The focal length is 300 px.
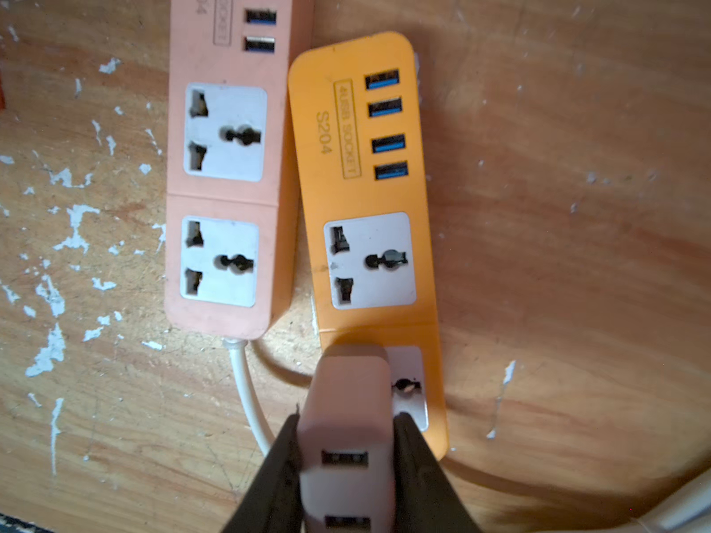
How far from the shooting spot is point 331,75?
11.1cm

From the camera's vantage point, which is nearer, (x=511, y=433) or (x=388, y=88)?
(x=388, y=88)

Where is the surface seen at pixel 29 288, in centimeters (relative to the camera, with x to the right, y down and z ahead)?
(-18.8, 1.2, 16.8)

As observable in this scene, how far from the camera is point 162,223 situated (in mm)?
157

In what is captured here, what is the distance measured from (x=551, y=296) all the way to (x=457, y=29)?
4.96 inches

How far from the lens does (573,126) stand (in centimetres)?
13.8

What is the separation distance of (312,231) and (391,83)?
60 mm

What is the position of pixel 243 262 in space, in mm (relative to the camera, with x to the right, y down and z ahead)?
(-49, -2, 129)

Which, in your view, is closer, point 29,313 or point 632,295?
point 632,295

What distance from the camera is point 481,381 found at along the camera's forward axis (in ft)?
0.517

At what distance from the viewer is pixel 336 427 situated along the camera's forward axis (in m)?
0.074

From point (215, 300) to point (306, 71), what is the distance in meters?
0.095

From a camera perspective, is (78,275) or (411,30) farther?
(78,275)

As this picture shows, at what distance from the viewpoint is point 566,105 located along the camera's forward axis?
13.7cm

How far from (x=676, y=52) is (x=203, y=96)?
205mm

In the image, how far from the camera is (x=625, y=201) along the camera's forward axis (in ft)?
0.464

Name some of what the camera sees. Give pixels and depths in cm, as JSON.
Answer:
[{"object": "orange power strip", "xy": [369, 184], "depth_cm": 11.4}, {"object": "smooth pink power strip", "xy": [227, 184], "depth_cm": 12.2}, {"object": "pale pink plug", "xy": [347, 401], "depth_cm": 8.2}]

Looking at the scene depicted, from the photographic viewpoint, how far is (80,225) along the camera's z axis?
0.160 m
